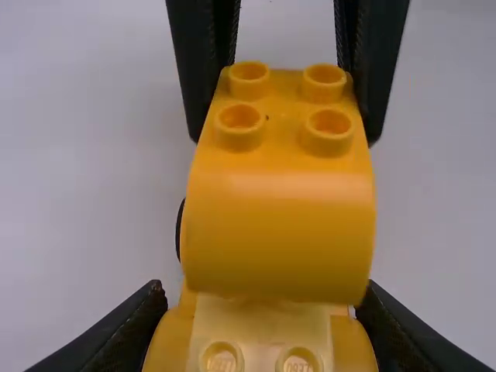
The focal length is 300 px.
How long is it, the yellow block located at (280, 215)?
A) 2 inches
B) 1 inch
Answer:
A
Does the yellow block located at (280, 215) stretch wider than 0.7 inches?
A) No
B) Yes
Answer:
B
